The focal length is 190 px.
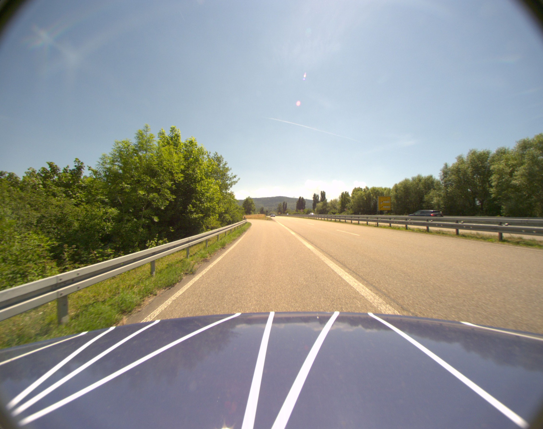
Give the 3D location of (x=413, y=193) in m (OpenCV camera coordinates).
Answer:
(29.55, -4.95, 39.91)

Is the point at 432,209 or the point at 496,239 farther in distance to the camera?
the point at 432,209

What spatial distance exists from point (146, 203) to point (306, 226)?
17402 mm

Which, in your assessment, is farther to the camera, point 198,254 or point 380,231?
point 380,231

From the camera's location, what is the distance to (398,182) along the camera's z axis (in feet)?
157

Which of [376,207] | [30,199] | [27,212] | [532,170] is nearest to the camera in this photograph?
[27,212]

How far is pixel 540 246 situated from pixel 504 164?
22245mm

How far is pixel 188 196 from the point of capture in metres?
10.9

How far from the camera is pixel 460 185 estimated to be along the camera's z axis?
94.1 ft

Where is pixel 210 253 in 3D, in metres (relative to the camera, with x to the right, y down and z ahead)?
(-2.44, 1.44, 7.51)

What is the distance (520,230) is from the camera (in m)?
7.90

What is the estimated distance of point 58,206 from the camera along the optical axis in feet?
24.3

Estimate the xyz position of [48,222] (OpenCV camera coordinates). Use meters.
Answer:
(-8.00, 0.22, 6.81)

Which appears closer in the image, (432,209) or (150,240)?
(150,240)

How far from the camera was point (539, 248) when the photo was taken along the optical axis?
7.45 metres

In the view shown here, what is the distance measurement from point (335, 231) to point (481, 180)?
85.8 ft

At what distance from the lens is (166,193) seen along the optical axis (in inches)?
338

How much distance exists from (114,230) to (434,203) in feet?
153

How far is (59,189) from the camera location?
816cm

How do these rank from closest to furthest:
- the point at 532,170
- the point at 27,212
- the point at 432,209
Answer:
the point at 27,212, the point at 532,170, the point at 432,209

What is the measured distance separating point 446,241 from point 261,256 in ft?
30.9

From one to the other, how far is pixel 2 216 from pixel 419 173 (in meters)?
55.4

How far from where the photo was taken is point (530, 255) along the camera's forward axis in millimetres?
6615
